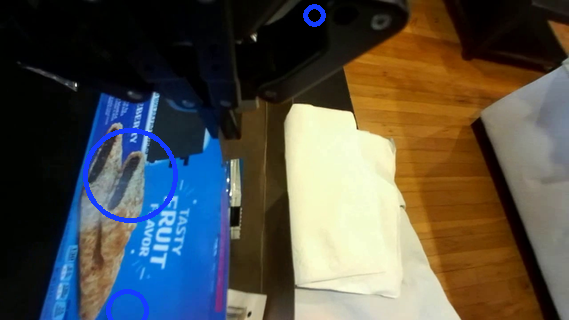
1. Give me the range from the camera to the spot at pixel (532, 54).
2.08 m
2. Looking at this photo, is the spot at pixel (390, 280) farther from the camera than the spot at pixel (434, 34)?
no
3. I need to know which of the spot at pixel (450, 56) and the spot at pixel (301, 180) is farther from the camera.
the spot at pixel (450, 56)
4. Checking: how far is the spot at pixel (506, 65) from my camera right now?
2.09 m
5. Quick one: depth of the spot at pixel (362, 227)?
0.31 m
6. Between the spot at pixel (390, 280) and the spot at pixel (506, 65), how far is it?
2.34 m
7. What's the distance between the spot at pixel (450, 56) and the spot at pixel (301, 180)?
1.99 m
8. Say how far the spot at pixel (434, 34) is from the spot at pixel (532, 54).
0.70 m
